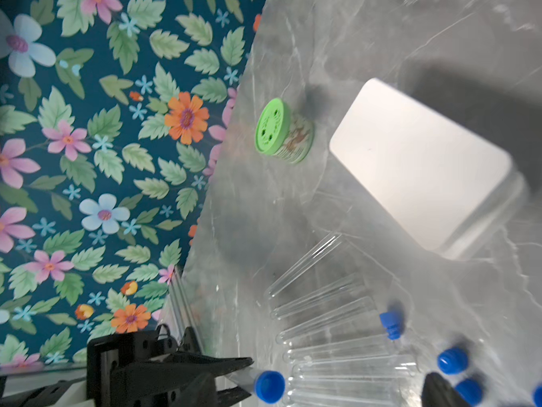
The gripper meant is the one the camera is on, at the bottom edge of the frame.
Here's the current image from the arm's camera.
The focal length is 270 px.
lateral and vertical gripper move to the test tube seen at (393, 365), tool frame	right: 7 cm, then down: 10 cm
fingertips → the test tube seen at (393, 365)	16 cm
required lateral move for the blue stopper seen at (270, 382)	left
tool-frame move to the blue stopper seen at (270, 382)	left: 3 cm, then down: 6 cm, then forward: 5 cm
